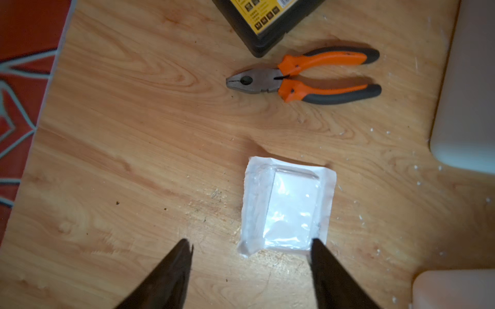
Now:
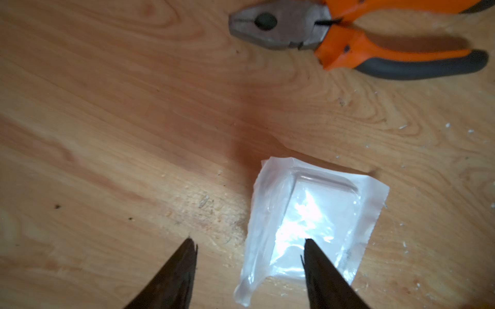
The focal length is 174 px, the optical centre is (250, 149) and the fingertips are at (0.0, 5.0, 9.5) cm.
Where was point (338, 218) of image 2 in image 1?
[307, 198]
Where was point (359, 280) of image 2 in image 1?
[332, 249]
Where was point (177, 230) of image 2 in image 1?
[197, 215]
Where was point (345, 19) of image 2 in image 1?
[291, 75]
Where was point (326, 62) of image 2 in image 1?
[284, 98]
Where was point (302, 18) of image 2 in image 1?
[266, 77]
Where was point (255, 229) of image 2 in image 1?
[248, 205]
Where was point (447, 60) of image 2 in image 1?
[353, 91]
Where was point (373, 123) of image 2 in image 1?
[322, 132]
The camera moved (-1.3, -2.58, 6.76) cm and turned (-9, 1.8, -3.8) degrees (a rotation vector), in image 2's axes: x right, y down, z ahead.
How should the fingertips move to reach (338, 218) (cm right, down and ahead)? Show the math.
In image 1: (307, 198)
Lens distortion: small
Without the rotation = (307, 198) rotated by (9, -1.8, 3.8) degrees = (297, 173)
Shift in y = 173 - 218 = -45 px
Pixels from centre = 173 - 149 = 24 px
Depth = (focal length × move down - pixels from centre × move ahead) / shift = (174 × (-2.58) - 24 × 6.76) / (-45) = (-448.92 - 162.24) / (-45) = -611.16 / (-45) = 13.6 cm
Right of the camera ≈ 6.9 cm
Down from the camera ≈ 5.1 cm
Offset = (right, down, depth) - fingertips = (6.9, 5.1, 13.6) - (0.0, 5.0, 9.5) = (6.9, 0.1, 4.1) cm
Would the fingertips close on that exact spot? no
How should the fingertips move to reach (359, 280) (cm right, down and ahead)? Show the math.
In image 1: (332, 249)
Lens distortion: small
Without the rotation = (332, 249) rotated by (9, -1.8, 3.8) degrees = (314, 219)
Shift in y = 219 - 280 = -61 px
Pixels from centre = 219 - 149 = 70 px
Depth = (focal length × move down - pixels from centre × move ahead) / shift = (174 × (-2.58) - 70 × 6.76) / (-61) = (-448.92 - 473.2) / (-61) = -922.12 / (-61) = 15.1 cm
Right of the camera ≈ 9.5 cm
Down from the camera ≈ 10.7 cm
Offset = (right, down, depth) - fingertips = (9.5, 10.7, 15.1) - (0.0, 5.0, 9.5) = (9.5, 5.7, 5.6) cm
Would the fingertips close on that exact spot? no
